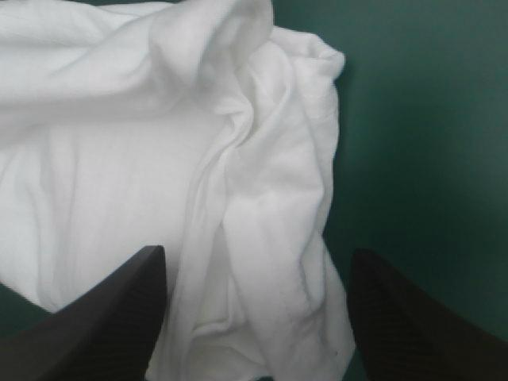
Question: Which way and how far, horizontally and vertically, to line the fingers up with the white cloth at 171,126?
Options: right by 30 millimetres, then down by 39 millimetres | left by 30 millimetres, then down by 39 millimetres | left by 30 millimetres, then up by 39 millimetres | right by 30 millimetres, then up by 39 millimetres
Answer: left by 30 millimetres, then up by 39 millimetres

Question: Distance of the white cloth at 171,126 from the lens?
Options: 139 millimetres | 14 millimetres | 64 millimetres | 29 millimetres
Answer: 139 millimetres

